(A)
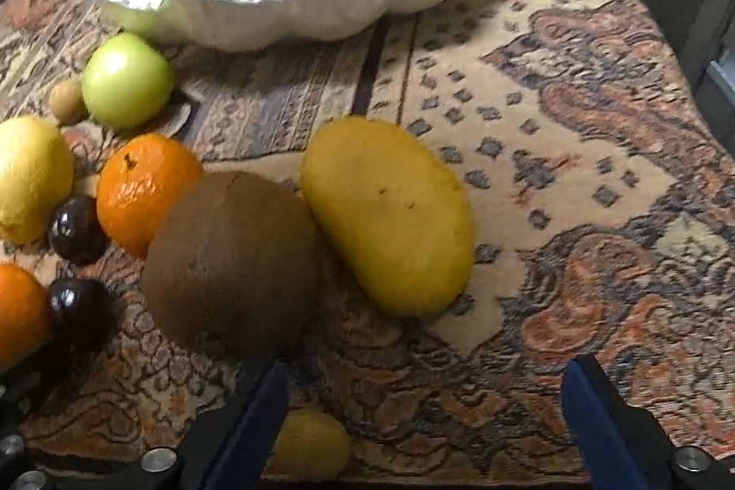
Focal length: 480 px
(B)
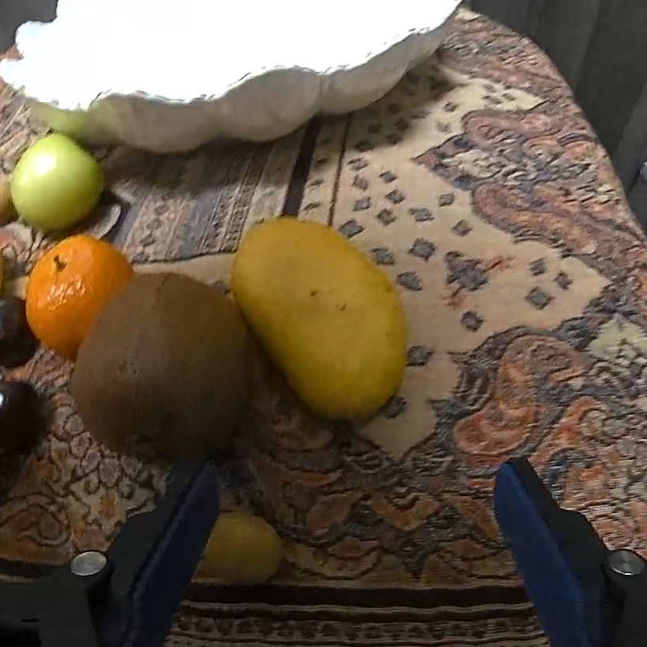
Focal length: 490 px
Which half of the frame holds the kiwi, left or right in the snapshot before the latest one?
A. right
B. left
B
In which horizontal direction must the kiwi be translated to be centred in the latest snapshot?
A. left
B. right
B
